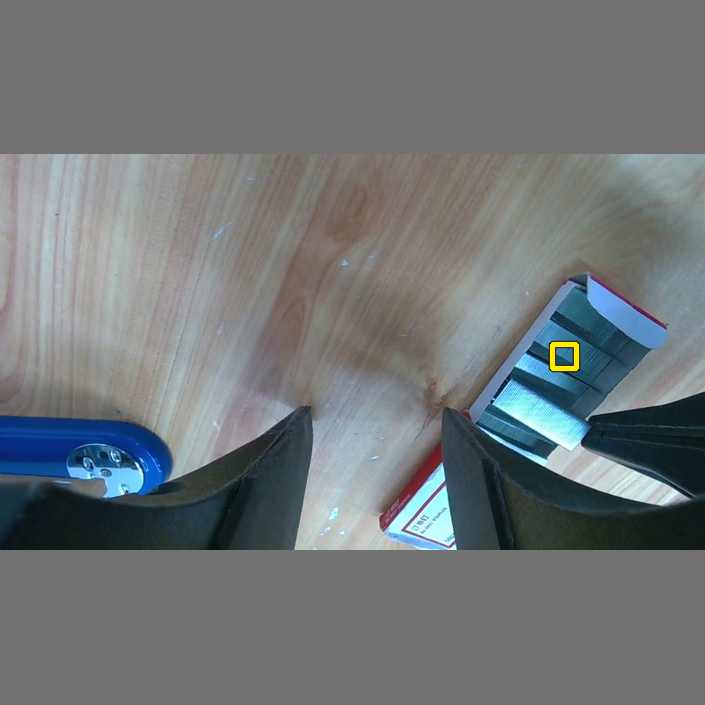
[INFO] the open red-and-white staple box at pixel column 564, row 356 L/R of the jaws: right
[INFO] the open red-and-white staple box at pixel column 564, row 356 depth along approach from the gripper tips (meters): 0.009
